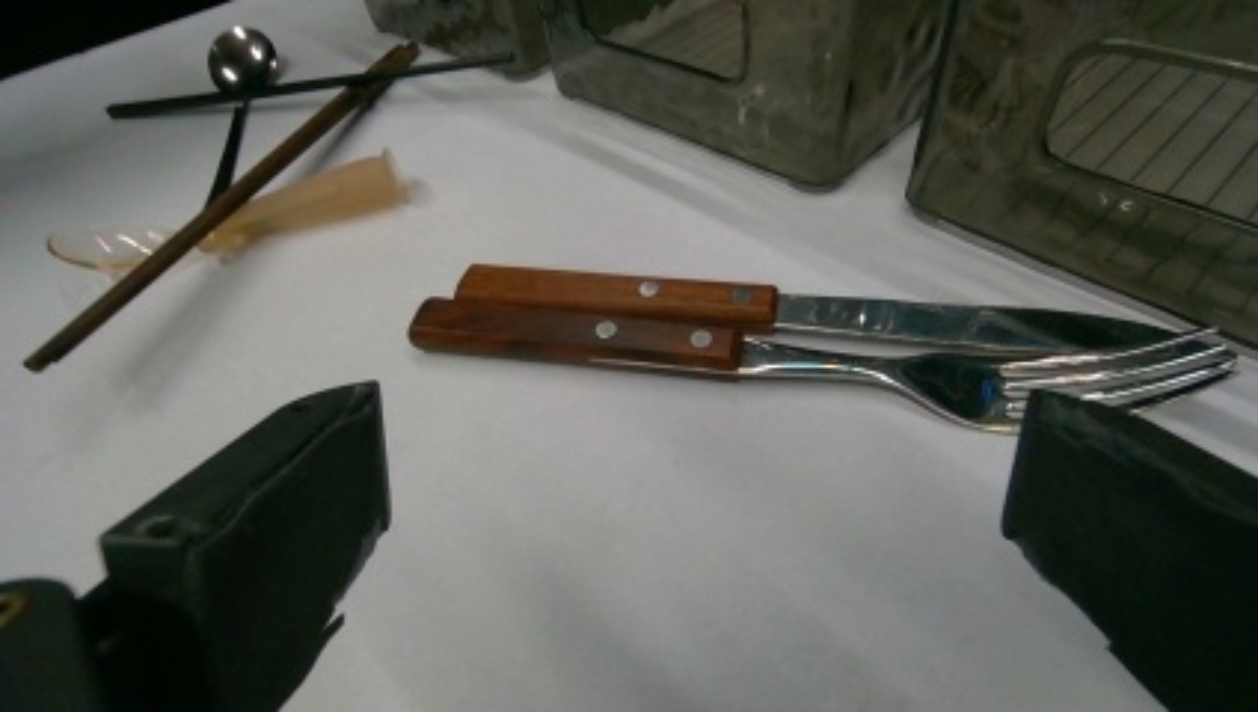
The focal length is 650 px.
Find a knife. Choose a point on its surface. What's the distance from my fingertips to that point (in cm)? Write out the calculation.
Where the fingertips would meet: pixel (678, 406), depth ~ 11.2 cm
Knife: pixel (746, 304), depth ~ 17.7 cm
Forward = object depth - fingertip depth = 17.7 - 11.2 = 6.5 cm
Right of the fingertips ~ 2.4 cm
Down from the fingertips ~ -2.3 cm
Distance = sqrt(forward**2 + right**2 + down**2) = sqrt(6.5**2 + 2.4**2 + (-2.3)**2) = 7.3 cm
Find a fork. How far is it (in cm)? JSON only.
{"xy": [971, 390], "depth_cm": 15.5}
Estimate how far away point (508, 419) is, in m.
0.174
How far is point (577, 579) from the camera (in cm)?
14.2
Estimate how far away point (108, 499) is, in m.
0.175
